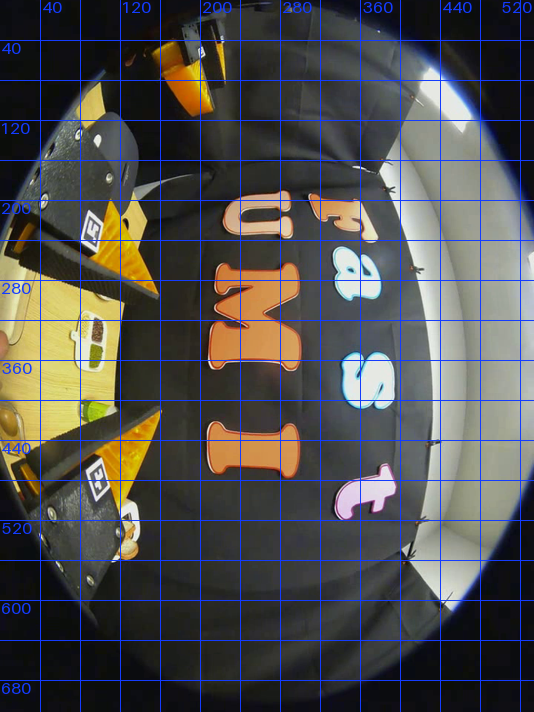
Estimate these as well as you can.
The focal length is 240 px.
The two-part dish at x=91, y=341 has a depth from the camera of 49 centimetres.
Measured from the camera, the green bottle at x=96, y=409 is 41 centimetres away.
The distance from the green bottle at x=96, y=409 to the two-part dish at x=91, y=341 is 21 centimetres.
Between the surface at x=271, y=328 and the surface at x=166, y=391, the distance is 42 centimetres.
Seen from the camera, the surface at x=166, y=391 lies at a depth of 68 centimetres.
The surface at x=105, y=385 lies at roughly 58 centimetres from the camera.
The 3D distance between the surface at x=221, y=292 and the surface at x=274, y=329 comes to 23 centimetres.
